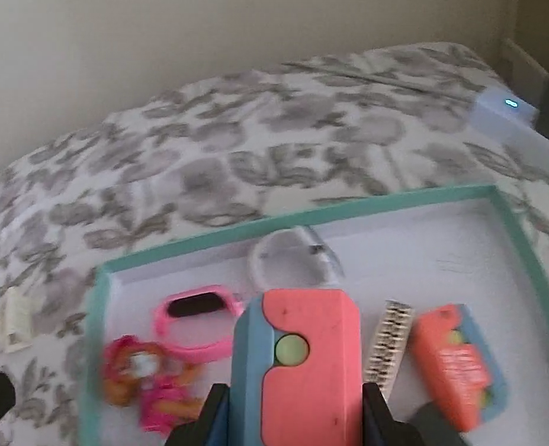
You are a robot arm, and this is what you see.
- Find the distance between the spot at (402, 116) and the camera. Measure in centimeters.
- 32.7 centimeters, roughly.
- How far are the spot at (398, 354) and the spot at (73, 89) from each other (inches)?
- I get 21.2 inches.
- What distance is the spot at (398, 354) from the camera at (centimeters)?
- The spot at (398, 354) sits about 17.4 centimeters away.
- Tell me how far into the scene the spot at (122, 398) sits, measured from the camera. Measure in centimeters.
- The camera is 18.2 centimeters from the spot at (122, 398).
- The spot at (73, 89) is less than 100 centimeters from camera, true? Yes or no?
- Yes.
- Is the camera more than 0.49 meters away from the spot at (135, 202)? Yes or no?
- No.
